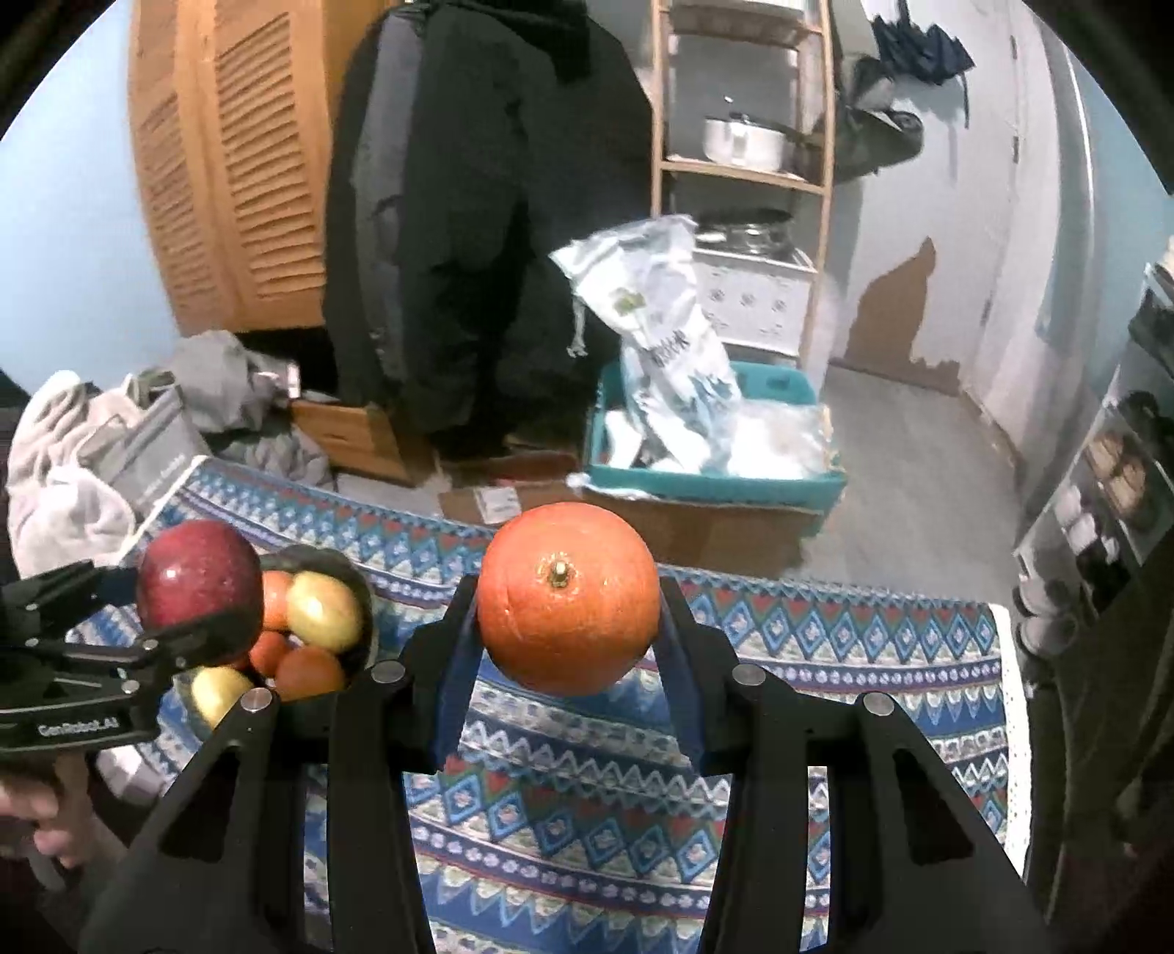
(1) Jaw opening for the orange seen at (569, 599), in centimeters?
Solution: approximately 4.1 cm
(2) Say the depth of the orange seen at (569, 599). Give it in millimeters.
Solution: approximately 89 mm
